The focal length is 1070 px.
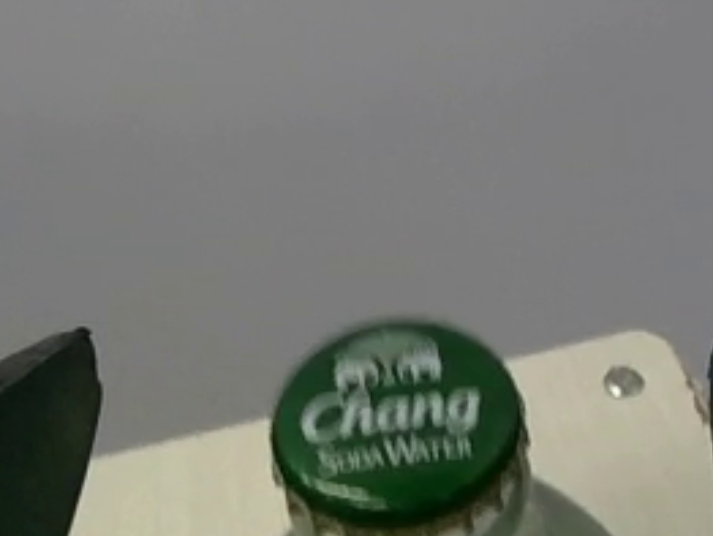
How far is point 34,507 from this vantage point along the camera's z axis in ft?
0.430

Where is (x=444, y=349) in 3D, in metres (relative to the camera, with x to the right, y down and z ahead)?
(0.010, 0.009, 0.115)

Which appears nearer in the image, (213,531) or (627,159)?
(213,531)

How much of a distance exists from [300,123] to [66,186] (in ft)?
0.306

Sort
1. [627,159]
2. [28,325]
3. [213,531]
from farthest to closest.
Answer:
[28,325]
[627,159]
[213,531]

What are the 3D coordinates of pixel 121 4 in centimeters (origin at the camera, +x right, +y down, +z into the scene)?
(-7.9, -9.0, 36.6)

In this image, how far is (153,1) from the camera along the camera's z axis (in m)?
0.366

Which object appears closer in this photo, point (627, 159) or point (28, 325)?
point (627, 159)

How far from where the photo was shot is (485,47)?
38.5 centimetres

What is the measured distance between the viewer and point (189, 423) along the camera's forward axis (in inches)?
19.95

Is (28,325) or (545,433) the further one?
(28,325)

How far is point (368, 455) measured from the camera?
107 millimetres

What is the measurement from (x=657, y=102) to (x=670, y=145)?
2.3cm

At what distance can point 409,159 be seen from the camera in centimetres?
41.6

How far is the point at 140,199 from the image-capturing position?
16.59 inches

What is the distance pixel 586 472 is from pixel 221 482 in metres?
0.105

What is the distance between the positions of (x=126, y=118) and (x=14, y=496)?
0.286 m

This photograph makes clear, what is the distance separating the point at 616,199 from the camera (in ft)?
1.427

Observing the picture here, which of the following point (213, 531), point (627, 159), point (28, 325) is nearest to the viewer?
point (213, 531)

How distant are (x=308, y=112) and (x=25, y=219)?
0.392 feet

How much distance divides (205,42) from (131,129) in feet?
0.152

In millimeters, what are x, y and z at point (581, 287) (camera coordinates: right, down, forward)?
(99, 8, 466)

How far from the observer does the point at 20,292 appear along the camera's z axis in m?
0.449
